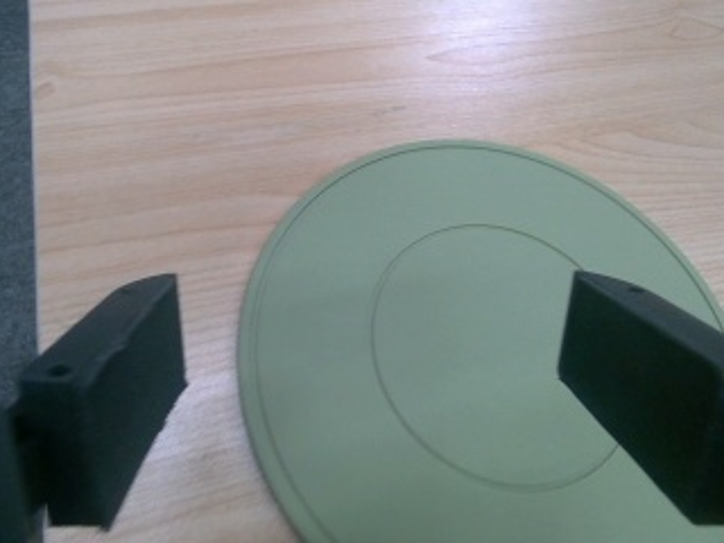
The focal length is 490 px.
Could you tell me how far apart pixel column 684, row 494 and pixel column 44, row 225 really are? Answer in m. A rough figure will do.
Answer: It comes to 0.18 m.
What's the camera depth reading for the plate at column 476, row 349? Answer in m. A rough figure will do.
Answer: It's 0.16 m away.
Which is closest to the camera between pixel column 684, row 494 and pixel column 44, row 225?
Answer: Pixel column 684, row 494 is closest.
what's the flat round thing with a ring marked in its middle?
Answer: a plate or round mat
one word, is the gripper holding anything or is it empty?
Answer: empty
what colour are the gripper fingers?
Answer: The gripper fingers are black.
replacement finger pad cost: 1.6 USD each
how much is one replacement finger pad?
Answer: 1.6 USD
